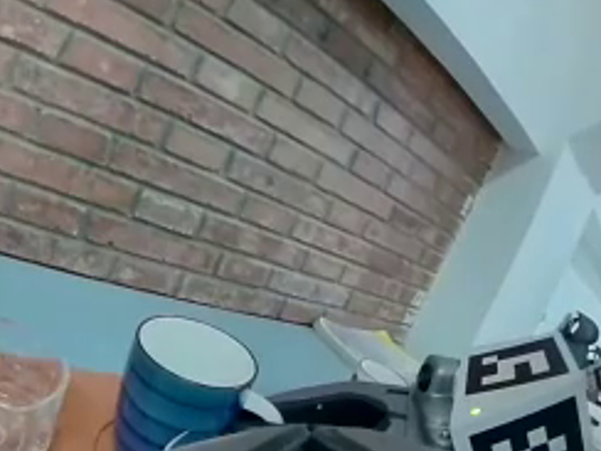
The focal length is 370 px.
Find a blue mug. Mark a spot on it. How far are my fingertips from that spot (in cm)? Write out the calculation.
Where the fingertips would meet: pixel (327, 422), depth: about 11.0 cm
Blue mug: pixel (190, 373), depth: about 19.5 cm
Ahead = object depth - fingertip depth = 19.5 - 11.0 = 8.5 cm
Right of the fingertips: about -6.9 cm
Down from the fingertips: about 1.4 cm
Straight-line distance = sqrt(ahead^2 + right^2 + down^2) = sqrt(8.5^2 + (-6.9)^2 + 1.4^2) = 11.0 cm
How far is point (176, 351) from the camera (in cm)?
20.8
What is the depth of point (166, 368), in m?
0.185
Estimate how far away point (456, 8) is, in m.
0.572
